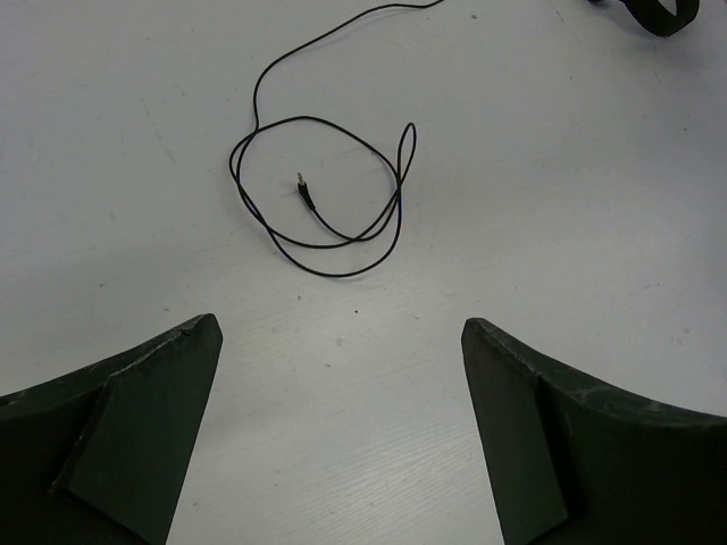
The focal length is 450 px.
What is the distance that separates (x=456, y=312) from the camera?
1.198ft

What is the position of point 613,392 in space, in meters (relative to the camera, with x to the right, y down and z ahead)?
(0.049, 0.022, 0.084)

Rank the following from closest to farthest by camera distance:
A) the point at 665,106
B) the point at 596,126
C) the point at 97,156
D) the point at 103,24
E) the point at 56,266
the point at 56,266 → the point at 97,156 → the point at 103,24 → the point at 596,126 → the point at 665,106

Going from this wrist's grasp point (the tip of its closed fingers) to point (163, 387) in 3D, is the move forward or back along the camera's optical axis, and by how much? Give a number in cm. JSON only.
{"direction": "back", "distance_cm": 4.1}

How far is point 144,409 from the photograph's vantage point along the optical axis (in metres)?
0.10

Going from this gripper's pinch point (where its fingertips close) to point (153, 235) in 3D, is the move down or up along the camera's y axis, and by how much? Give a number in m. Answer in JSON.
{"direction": "up", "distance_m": 0.047}

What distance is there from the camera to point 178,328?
0.13 metres

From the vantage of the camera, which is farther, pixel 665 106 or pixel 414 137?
pixel 665 106

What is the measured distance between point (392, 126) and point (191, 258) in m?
0.21

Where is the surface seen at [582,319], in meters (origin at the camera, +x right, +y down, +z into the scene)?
(0.200, 0.038, 0.390)

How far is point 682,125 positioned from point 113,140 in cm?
57.7

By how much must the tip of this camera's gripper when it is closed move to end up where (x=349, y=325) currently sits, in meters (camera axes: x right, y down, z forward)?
(0.001, 0.020, 0.192)

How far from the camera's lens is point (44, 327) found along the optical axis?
11.59 inches

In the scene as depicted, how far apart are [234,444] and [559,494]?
26.1 cm

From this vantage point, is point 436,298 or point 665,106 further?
point 665,106

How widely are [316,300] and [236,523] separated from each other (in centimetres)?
16.0

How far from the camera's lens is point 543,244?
404 mm

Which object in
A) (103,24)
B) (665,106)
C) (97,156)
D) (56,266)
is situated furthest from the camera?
(665,106)

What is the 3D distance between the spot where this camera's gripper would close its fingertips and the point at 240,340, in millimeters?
190

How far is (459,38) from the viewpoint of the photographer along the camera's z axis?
0.46 metres

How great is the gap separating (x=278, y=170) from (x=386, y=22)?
205 millimetres

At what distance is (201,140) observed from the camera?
359 millimetres

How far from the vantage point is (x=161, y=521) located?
0.11 m

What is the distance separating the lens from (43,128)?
1.092ft

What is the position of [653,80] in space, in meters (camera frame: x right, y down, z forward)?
(0.342, -0.225, 0.505)

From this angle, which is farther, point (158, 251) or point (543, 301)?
point (543, 301)

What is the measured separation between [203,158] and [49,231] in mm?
122
